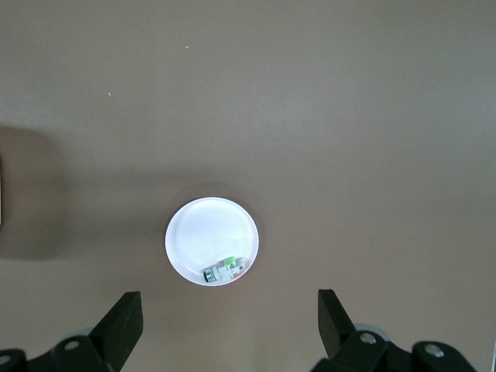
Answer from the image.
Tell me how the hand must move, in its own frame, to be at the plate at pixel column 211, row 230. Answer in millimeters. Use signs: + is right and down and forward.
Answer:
-63, 78, 436
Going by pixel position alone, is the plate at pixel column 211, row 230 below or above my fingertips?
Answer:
Above
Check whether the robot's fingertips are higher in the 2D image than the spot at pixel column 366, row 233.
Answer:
No
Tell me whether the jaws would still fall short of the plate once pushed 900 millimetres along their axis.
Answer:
No
